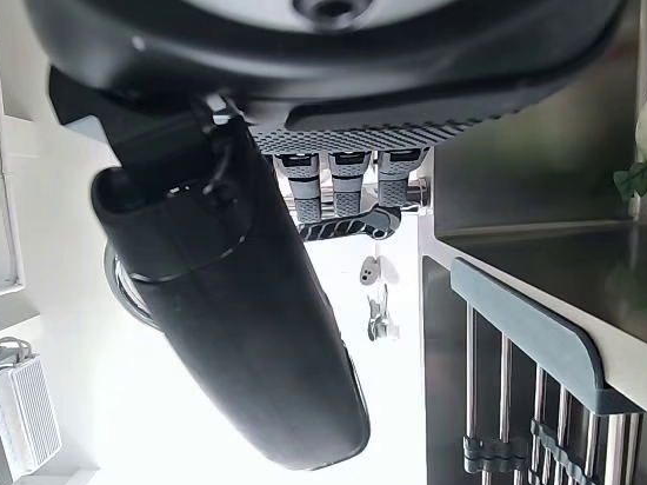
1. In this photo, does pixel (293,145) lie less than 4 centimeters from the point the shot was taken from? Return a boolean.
False
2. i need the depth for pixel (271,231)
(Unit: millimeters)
63 millimeters
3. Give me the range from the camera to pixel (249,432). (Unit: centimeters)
8.3 centimeters
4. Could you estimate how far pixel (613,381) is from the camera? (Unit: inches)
6.4 inches
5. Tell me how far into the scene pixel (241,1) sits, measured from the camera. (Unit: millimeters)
44 millimeters
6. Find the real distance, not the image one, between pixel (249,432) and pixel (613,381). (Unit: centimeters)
16.7 centimeters
